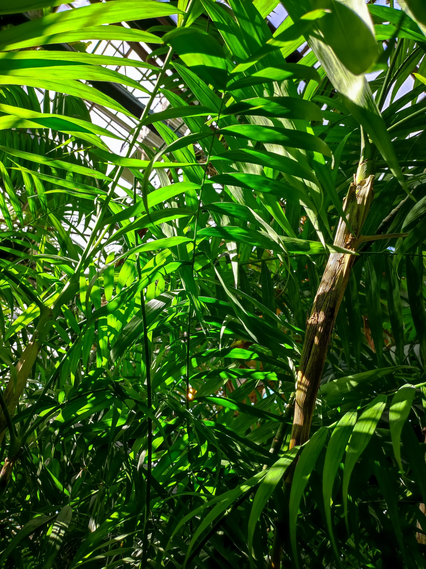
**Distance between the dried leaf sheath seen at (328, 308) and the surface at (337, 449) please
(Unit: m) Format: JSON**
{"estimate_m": 0.23}

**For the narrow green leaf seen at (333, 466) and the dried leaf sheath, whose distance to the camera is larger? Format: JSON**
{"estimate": "dried leaf sheath"}

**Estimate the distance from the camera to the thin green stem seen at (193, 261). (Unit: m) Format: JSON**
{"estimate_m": 0.81}

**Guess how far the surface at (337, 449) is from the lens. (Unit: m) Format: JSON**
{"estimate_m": 0.71}

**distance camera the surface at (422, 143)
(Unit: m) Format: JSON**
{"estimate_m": 0.93}

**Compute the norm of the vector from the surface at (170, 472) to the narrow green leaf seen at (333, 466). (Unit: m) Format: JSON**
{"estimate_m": 0.51}

